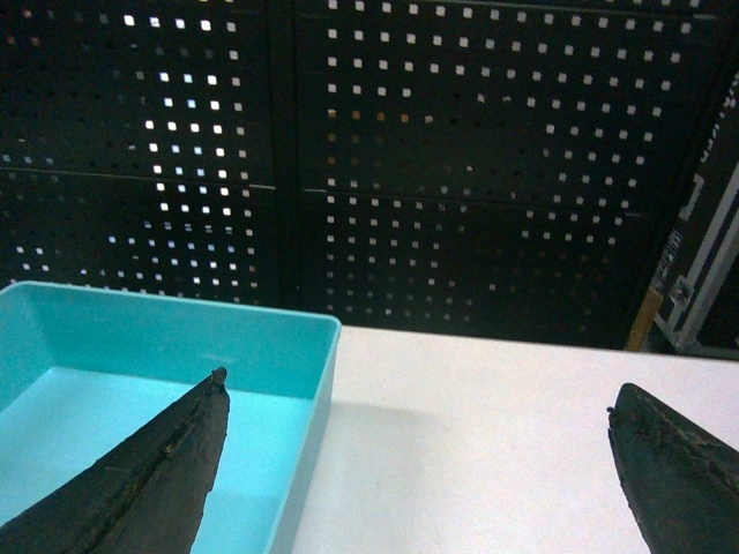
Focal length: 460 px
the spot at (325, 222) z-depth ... 31.0 inches.
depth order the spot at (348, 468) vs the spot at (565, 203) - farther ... The spot at (565, 203).
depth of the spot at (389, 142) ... 28.2 inches.
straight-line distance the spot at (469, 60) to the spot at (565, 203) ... 11.0 inches.
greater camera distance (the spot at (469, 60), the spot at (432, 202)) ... The spot at (432, 202).
